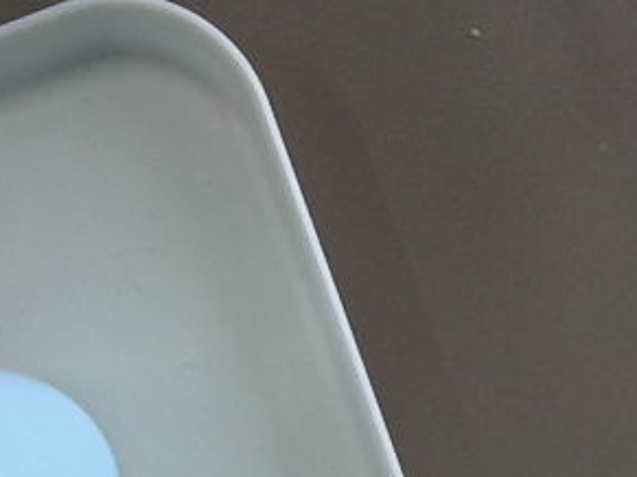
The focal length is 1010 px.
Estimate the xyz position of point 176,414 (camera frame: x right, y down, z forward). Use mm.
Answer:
(-31, 39, 223)

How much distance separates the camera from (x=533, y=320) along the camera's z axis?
8.66 inches

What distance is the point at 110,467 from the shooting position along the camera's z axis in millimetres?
216

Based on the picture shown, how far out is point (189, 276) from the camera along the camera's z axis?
22.5 centimetres

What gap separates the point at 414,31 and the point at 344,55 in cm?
1.6

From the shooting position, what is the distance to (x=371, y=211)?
225mm

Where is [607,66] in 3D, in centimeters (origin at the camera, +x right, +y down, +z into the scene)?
(6.3, -3.7, 22.4)

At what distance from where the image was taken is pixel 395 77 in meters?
0.23

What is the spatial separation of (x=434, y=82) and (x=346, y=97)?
2.0 cm

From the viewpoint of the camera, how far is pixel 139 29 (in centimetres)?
22.6

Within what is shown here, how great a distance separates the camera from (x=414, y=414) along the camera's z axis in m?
0.22

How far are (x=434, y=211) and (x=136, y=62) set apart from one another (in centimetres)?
7.3

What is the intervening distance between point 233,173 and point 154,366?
0.05 m

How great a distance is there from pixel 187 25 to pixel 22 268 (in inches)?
2.55

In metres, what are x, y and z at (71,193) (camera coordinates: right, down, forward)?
(-0.055, -0.010, 0.229)

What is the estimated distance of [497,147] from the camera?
22.4 centimetres

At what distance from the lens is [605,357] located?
0.22m

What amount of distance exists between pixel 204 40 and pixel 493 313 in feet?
0.28
